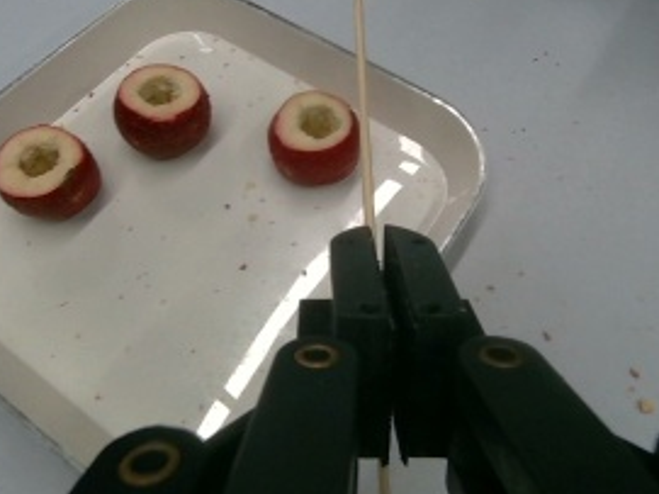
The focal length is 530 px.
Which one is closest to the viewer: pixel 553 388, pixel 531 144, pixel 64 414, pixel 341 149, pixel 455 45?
pixel 553 388

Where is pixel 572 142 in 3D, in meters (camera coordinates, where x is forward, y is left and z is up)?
(0.196, -0.090, 0.039)

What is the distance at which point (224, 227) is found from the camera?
171mm

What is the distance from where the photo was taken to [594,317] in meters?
0.165

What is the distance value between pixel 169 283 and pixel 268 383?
0.105 meters

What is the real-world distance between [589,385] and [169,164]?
151 mm

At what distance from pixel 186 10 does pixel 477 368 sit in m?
0.192

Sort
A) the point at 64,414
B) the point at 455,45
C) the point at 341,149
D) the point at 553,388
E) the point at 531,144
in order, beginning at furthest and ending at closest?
the point at 455,45, the point at 531,144, the point at 341,149, the point at 64,414, the point at 553,388

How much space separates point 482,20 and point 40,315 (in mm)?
204

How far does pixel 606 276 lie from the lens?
172 millimetres

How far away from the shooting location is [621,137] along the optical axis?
19.8 centimetres

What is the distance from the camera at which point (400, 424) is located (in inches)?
3.17

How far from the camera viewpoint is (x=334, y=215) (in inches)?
6.89

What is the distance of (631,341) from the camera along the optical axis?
162 mm

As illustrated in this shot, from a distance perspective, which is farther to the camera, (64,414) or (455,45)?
(455,45)

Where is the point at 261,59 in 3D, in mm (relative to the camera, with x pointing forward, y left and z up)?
(205, 27, 73)

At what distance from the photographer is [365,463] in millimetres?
144

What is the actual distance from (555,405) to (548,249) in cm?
12.5

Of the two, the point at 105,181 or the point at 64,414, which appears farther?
the point at 105,181

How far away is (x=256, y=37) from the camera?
7.97 inches

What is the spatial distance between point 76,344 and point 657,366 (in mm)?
173

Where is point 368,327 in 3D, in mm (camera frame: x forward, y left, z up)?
(76, -6, -12)

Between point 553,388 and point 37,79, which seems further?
point 37,79
